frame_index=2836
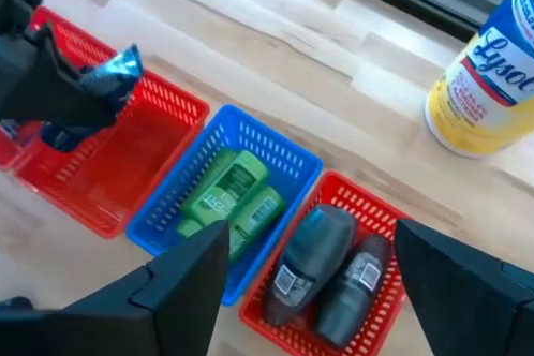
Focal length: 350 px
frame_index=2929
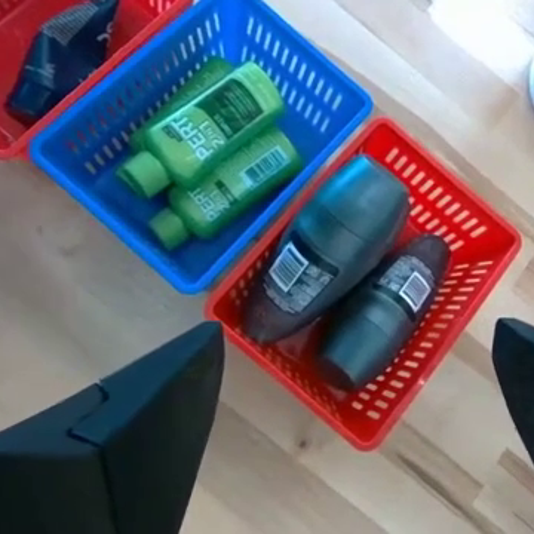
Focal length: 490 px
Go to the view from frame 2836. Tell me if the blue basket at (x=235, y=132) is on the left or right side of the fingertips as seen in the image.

left

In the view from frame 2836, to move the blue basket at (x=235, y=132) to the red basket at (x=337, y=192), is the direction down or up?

down

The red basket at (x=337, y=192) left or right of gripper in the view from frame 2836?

right

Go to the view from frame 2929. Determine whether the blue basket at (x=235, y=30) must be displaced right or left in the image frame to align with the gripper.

right

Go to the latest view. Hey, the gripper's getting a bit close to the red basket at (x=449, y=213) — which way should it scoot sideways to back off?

left

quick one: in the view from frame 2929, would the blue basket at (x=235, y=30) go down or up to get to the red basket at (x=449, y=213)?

down

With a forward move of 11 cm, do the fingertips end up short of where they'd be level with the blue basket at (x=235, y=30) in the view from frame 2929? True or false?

true

